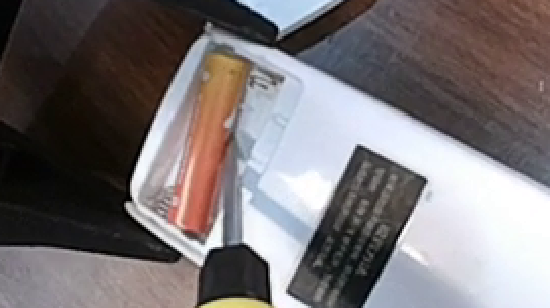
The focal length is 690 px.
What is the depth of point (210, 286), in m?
0.113
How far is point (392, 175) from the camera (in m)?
0.138
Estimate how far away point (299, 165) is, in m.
0.148
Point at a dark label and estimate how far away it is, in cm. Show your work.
Position in the image: (376, 193)
Endpoints: (321, 219), (390, 253)
Apparent size = sqrt((390 - 321)**2 + (253 - 219)**2) = 77 px
True size ~ 1.6 cm
Distance = focal length * true size / apparent size = 690 * 1.6 / 77 = 14.3 cm
